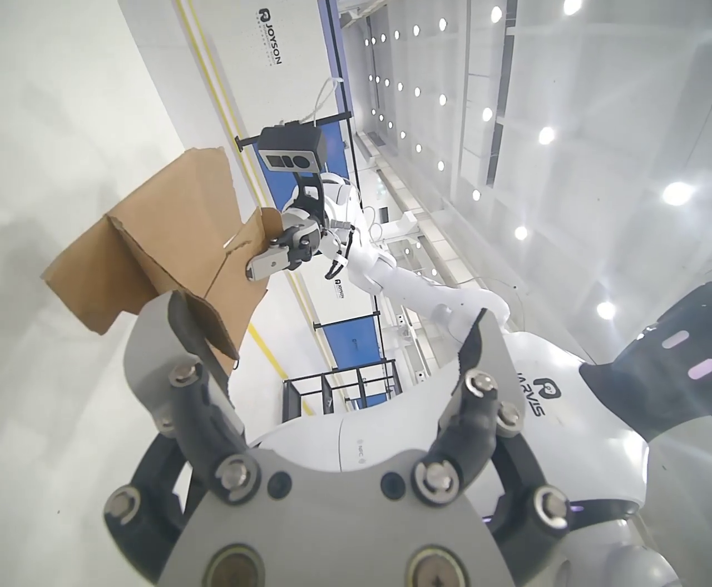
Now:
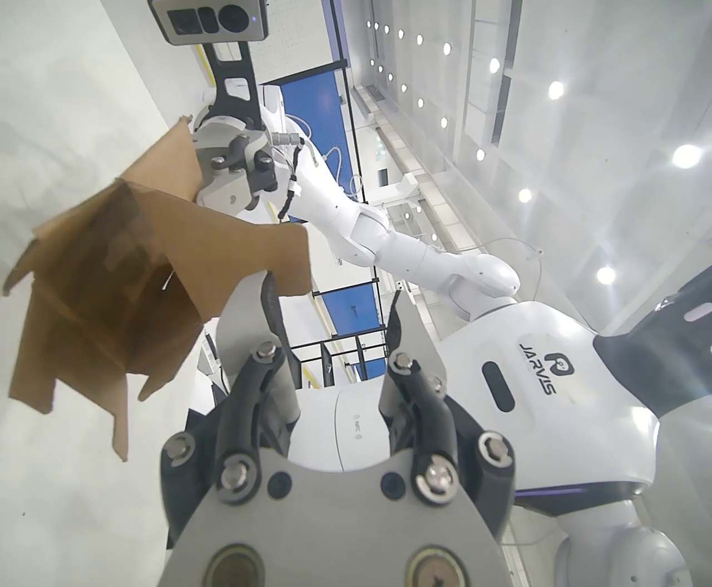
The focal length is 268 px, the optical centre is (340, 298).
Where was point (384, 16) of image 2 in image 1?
[384, 70]
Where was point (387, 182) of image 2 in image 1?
[388, 219]
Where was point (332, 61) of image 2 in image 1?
[338, 113]
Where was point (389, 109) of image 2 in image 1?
[389, 153]
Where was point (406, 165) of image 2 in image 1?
[405, 204]
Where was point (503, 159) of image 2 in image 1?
[499, 199]
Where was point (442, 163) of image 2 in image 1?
[440, 202]
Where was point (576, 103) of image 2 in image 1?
[565, 147]
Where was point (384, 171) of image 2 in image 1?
[384, 209]
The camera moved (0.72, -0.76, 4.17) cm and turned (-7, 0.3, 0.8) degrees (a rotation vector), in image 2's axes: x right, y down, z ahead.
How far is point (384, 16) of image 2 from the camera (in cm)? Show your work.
Same point in image 1: (384, 70)
Lens distortion: too large to triangulate
Depth by eye ~ 487.0 cm
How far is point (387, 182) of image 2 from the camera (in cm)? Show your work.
Same point in image 1: (388, 219)
Lens distortion: small
Corrected for the turn = (388, 219) rotated by (7, -0.3, -0.8) degrees = (387, 181)
Shift in y = 181 - 182 = -1 px, too small to triangulate
Depth by eye ~ 614.7 cm
